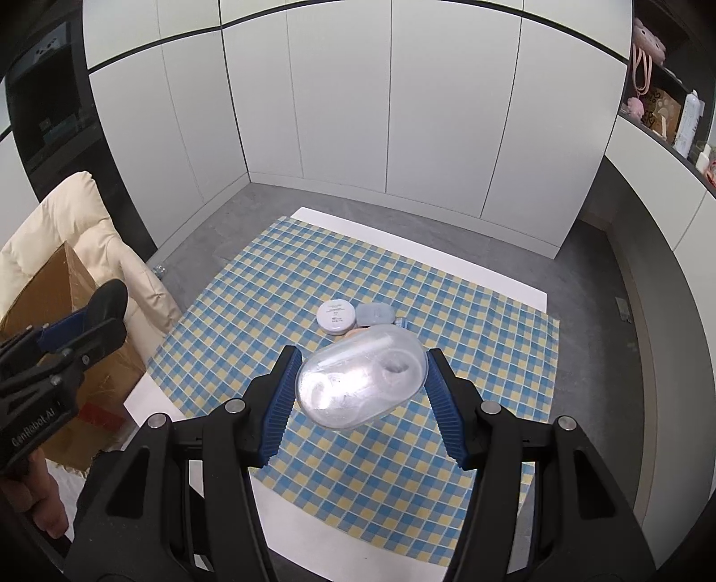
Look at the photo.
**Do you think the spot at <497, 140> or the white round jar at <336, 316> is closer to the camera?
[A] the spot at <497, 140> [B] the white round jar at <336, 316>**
B

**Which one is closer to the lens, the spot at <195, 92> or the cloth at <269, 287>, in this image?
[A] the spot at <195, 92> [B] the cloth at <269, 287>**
B

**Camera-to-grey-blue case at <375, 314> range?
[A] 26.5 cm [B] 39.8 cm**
B

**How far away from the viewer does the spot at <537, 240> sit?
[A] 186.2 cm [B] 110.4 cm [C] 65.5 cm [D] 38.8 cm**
B

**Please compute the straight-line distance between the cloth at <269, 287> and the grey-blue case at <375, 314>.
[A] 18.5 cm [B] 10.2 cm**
A

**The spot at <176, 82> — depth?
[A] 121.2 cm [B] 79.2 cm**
B

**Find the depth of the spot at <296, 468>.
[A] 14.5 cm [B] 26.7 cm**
B

